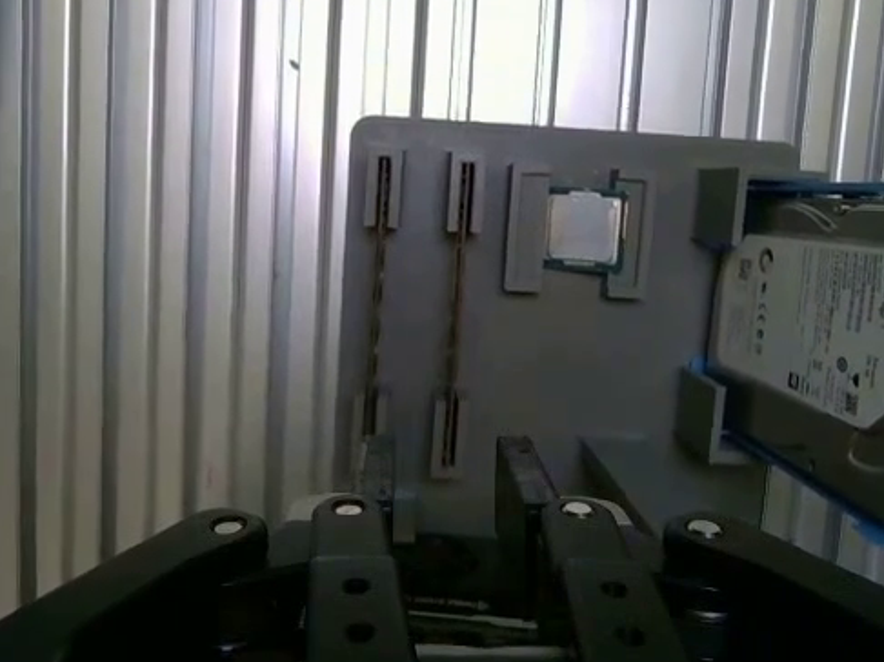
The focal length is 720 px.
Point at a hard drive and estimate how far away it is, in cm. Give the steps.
Position in the image: (830, 324)
Opposite edges: (842, 199), (842, 501)
Apparent size = 501 - 199 = 302 px
Real size ≈ 10.1 cm
Depth = focal length × real size / apparent size = 720 × 10.1 / 302 = 24.1 cm
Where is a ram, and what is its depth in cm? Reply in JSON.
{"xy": [455, 297], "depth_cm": 32.8}
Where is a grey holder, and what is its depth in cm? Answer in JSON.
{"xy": [539, 362], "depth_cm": 33.4}
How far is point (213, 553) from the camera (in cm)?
10.0
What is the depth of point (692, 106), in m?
0.331
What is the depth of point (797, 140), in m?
0.333
